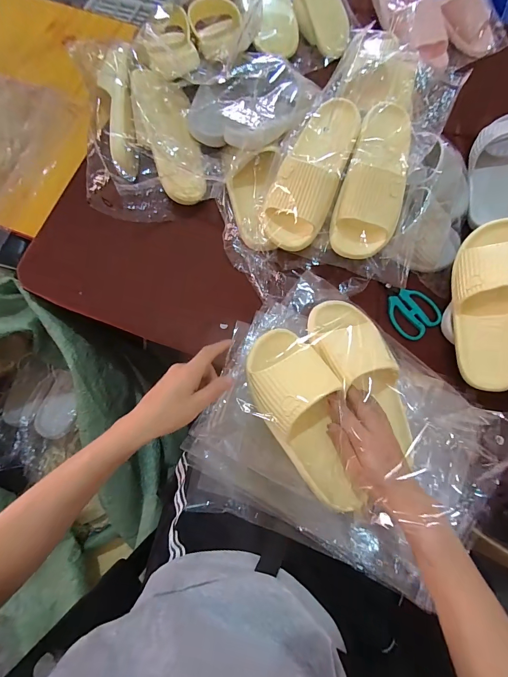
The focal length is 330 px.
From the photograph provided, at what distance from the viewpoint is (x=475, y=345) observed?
0.510m

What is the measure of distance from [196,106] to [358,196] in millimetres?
357

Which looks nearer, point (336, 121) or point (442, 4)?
point (336, 121)

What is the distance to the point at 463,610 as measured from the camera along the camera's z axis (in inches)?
11.81

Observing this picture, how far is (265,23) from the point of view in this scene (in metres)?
0.699

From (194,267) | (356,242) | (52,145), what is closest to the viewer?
(356,242)

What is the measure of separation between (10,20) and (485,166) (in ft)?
3.801

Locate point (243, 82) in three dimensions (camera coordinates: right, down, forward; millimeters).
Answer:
(-17, -432, 551)

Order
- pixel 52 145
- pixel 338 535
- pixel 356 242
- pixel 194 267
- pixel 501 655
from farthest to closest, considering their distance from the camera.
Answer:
pixel 52 145 > pixel 194 267 > pixel 356 242 > pixel 338 535 > pixel 501 655

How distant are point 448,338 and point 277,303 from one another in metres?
0.297

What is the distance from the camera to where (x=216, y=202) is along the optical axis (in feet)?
1.907

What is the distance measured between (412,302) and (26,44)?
109.8 centimetres

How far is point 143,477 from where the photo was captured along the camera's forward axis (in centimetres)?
73.9

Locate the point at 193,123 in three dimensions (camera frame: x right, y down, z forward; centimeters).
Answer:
(-11.1, -39.2, 59.5)

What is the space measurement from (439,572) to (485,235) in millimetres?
492

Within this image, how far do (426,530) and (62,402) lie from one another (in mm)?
747

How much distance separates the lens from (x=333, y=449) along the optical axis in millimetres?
423

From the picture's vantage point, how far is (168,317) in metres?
0.580

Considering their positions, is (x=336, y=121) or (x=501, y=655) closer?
(x=501, y=655)

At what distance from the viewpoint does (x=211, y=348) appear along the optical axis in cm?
41.6

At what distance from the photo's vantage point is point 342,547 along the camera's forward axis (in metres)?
0.448

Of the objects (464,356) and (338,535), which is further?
(464,356)

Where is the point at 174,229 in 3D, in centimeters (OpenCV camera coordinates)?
(-14.6, -20.1, 60.0)
